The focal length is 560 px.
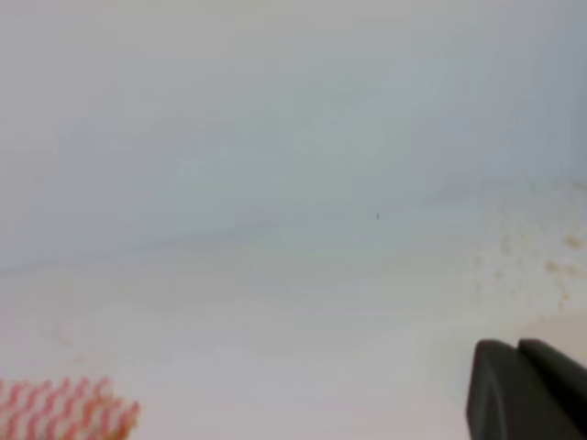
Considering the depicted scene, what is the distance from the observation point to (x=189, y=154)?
0.58 meters

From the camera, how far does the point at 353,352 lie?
439 millimetres

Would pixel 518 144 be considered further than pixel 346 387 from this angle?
Yes

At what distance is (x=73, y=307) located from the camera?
0.51 meters

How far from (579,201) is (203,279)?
44.8 centimetres

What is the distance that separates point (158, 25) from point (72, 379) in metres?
0.31

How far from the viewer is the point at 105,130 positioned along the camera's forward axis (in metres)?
0.55

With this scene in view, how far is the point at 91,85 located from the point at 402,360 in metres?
0.37

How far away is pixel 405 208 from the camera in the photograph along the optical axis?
65.9cm

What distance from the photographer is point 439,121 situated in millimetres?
645

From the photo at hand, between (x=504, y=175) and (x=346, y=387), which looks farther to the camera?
(x=504, y=175)

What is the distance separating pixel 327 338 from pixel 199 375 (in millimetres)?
107

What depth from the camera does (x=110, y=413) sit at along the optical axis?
39.3cm

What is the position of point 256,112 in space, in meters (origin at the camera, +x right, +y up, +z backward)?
(-0.028, 0.129, -0.579)

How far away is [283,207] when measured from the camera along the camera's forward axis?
63.9 cm

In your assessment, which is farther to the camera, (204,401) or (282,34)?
(282,34)

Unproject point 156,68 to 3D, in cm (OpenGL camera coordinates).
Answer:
(-12.1, 16.0, -53.2)

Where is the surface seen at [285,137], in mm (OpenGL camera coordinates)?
(2, 106, -602)

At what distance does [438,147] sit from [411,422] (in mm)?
379

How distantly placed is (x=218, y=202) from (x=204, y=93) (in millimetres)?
119

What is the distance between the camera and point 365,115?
61.6 cm
